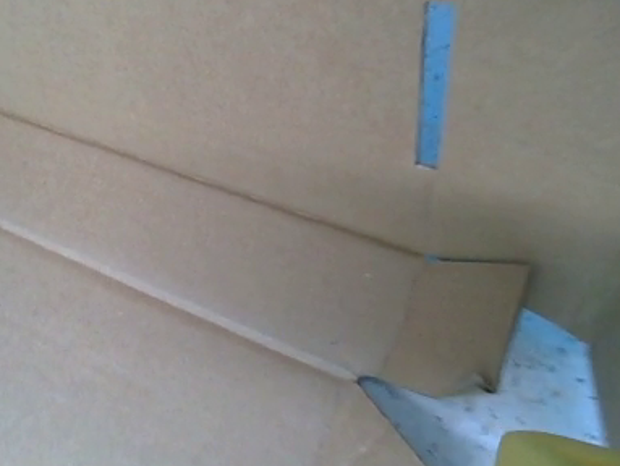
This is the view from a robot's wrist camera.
Find the depth of the flat bottom panel located at (84, 400).
237 millimeters
If I'm looking through this camera, how far away is point (256, 209)?
256 millimeters
What's the front-to-back distance from point (572, 261) to point (21, 198), relative to the camera?
80 millimeters
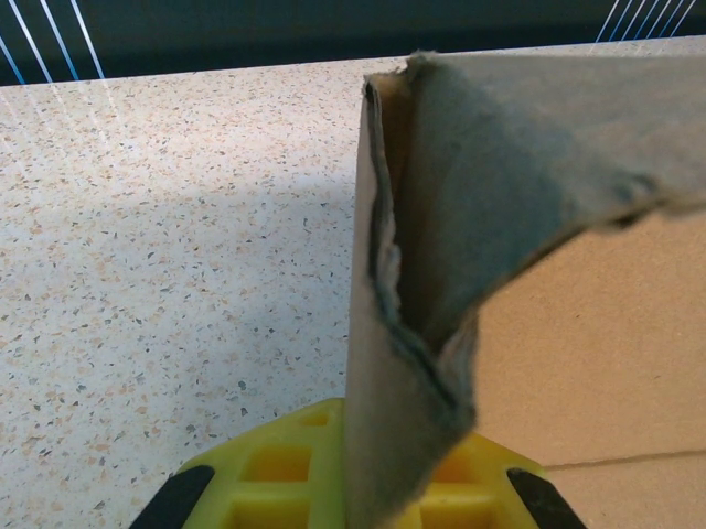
Find the depth of point (129, 38).
326 millimeters
If I'm looking through this camera, how far away is point (266, 294)?
221 millimeters
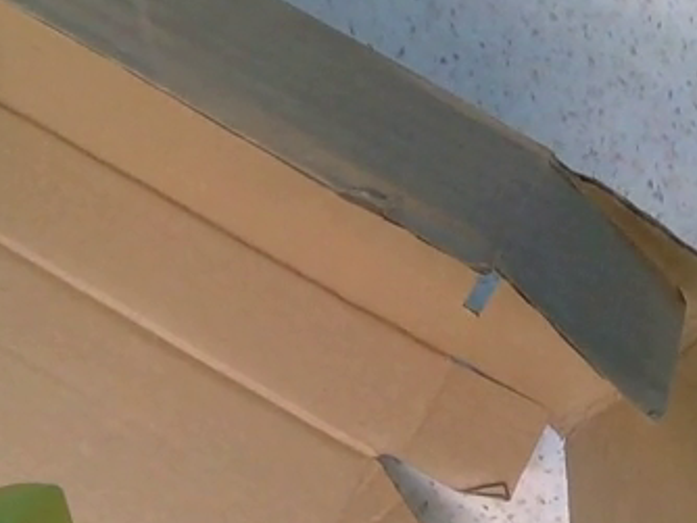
Find the depth of the box floor located at (99, 403).
339 millimeters
If I'm looking through this camera, how far away is point (59, 317)?
347 millimeters
